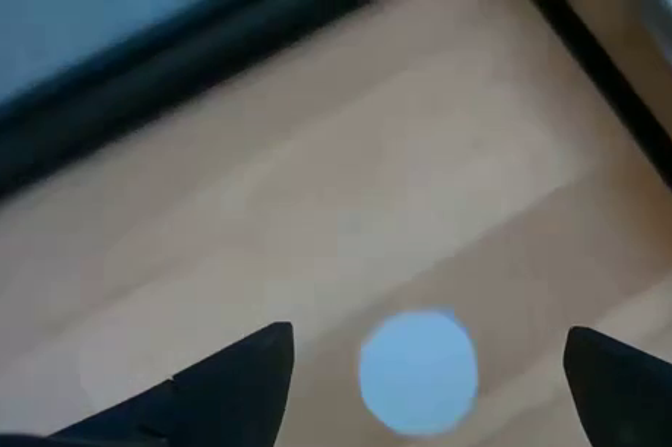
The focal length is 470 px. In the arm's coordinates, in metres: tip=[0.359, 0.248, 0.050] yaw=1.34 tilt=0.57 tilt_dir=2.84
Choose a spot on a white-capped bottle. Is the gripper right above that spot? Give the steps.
White-capped bottle: pixel (418, 371)
Where the gripper would land: (432, 349)
Error right in the image ≈ -0.004 m
Error up in the image ≈ -0.005 m
Image right, in the arm's axes = (cos(yaw), sin(yaw)) = (cos(1.34), sin(1.34)) = (0.229, 0.973)
Image up, in the arm's axes = (-sin(yaw), cos(yaw)) = (-0.973, 0.229)
Move = error right · image right + error up · image up = -0.004 · (0.229, 0.973) + (-0.005) · (-0.973, 0.229) = (0.004, -0.005) m
New position = tip + move = (0.359, 0.248) + (0.004, -0.005) = (0.363, 0.243) m
Distance to move = √(0.004² + (-0.005)²) = 0.006 m
Lined up (within 0.02 m)? 0.006 < 0.02, so yes
